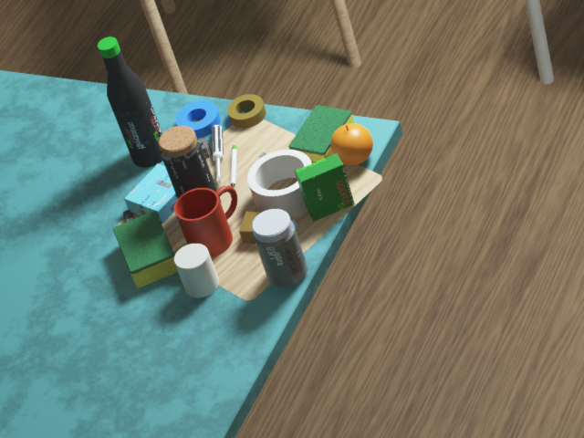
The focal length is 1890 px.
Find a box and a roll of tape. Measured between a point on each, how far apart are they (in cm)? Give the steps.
Box: at (325, 187), depth ≈ 275.9 cm
Roll of tape: at (247, 117), depth ≈ 297.1 cm
Offset across the image ≈ 16.4 cm
Depth offset = 297.1 − 275.9 = 21.2 cm
Distance = √(offset across the image² + depth offset²) = √(16.4² + 21.2²) = 26.8 cm
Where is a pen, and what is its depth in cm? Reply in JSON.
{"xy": [234, 165], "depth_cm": 291.4}
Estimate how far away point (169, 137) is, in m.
2.77
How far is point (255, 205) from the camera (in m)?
2.85
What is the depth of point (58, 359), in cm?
271.6
